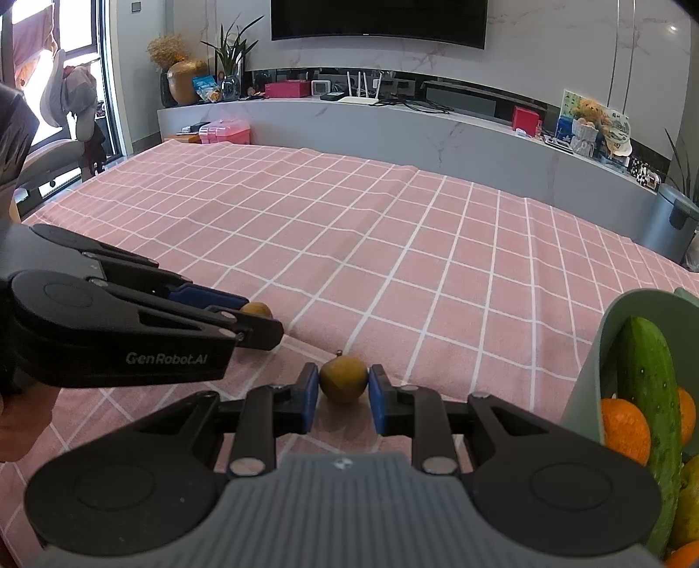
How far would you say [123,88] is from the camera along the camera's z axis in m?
1.75

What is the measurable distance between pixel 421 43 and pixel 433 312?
67.34 inches

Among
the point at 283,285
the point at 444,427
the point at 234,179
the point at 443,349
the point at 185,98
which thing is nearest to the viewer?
the point at 444,427

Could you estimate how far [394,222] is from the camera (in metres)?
0.32

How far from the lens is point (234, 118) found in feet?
5.75

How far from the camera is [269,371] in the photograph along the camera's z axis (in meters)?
0.18

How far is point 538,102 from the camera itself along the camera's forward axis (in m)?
1.24

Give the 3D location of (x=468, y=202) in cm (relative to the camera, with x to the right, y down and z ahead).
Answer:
(14.8, -11.2, 36.3)

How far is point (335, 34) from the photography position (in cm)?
134.3

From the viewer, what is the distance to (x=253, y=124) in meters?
1.73

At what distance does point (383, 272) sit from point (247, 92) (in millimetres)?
2174

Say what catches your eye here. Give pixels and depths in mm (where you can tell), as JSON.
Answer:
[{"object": "cucumber", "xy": [651, 406]}, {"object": "green bowl", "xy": [612, 350], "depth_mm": 124}]

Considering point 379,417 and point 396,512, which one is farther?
point 379,417

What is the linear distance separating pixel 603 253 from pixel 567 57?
4.940 feet

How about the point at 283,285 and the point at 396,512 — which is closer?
the point at 396,512

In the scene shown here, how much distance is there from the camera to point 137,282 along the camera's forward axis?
0.495ft

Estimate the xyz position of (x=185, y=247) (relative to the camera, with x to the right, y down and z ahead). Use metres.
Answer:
(-0.150, -0.046, 0.279)
